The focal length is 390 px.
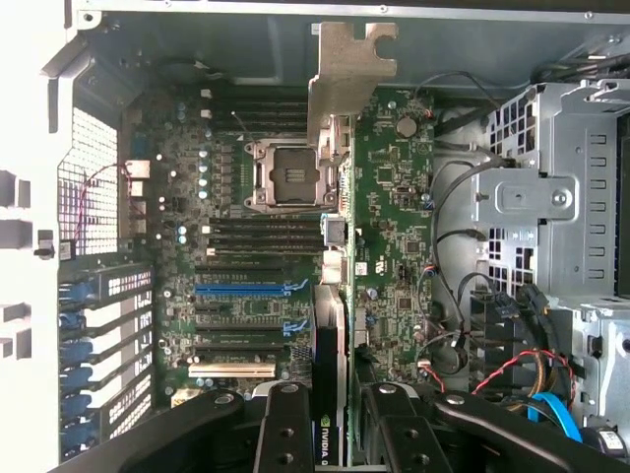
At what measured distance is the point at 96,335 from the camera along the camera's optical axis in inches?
11.24

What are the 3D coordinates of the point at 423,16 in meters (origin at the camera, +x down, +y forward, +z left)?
(-0.147, 0.251, -0.072)

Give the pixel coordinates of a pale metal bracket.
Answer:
(347, 74)

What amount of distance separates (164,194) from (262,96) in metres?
0.140

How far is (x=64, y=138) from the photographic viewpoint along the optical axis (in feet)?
0.841

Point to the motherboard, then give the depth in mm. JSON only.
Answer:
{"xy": [394, 217], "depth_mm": 400}

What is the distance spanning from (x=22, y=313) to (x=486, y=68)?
0.524 metres

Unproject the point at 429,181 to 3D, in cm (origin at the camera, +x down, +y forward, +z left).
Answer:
(-6.0, 39.6, -11.8)

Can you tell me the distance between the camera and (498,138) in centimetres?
39.2

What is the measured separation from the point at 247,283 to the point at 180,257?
0.240 ft

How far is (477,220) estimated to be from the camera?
0.320 m

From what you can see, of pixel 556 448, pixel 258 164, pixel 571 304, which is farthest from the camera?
pixel 258 164

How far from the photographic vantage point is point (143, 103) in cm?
37.9

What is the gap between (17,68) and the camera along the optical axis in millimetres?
405

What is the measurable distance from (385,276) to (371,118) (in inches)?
6.40

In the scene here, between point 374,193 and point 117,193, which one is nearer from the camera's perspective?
point 117,193

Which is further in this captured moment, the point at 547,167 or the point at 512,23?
the point at 547,167

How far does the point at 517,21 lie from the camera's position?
0.256 metres

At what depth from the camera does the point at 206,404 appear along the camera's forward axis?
95 millimetres
